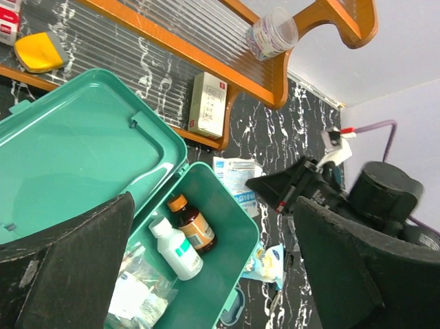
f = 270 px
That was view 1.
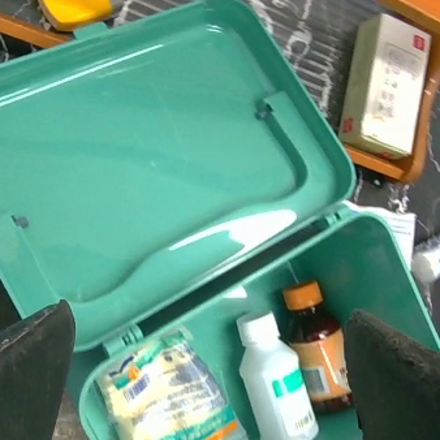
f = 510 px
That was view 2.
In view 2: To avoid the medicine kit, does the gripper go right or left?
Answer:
right
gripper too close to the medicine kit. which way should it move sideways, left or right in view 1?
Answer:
right
